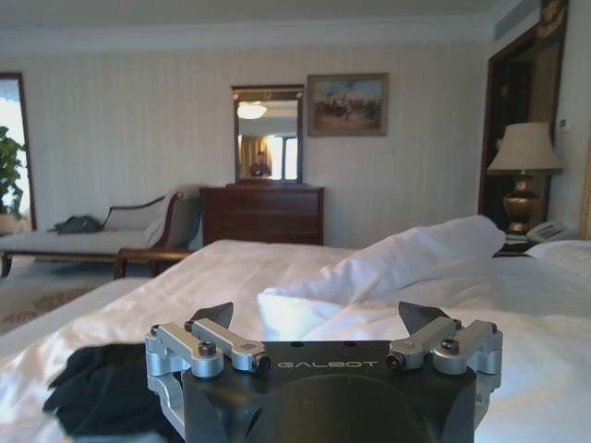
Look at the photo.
Q1. Is point column 54, row 343 located more distant from the camera compared to point column 429, row 139? (Y/N)
A1. N

Q2. i need the depth for point column 161, row 195
Report lengths in m. Tell me briefly.
A2. In camera coordinates, point column 161, row 195 has a depth of 3.71 m.

Q3. What's the distance from my viewpoint to point column 398, row 46 (m)? Tell me briefly.
A3. Point column 398, row 46 sits 3.34 m from the camera.

Q4. Point column 551, row 101 is it farther from camera than point column 30, row 395? (Y/N)
A4. Y

Q5. how far away is point column 21, row 311 from the camera in this shot
Report lengths in m. Tell me briefly.
A5. Point column 21, row 311 lies at roughly 2.50 m from the camera.

Q6. Estimate the true distance between point column 551, row 101 and point column 54, row 343. Report lengths in m. Tell me briefly.
A6. The distance from point column 551, row 101 to point column 54, row 343 is 2.85 m.

